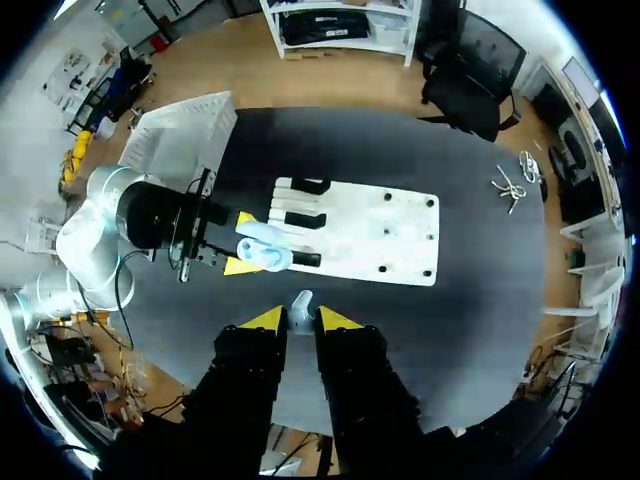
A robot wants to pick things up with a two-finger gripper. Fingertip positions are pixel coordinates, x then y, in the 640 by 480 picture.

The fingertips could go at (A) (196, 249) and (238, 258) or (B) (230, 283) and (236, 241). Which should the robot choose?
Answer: B

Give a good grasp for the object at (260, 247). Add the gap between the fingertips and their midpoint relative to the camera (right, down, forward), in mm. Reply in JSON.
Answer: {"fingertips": [[231, 229], [245, 293]], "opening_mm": 74, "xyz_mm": [-78, 31, 224]}

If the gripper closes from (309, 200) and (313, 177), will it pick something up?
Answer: Yes

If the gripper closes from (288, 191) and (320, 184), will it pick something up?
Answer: No

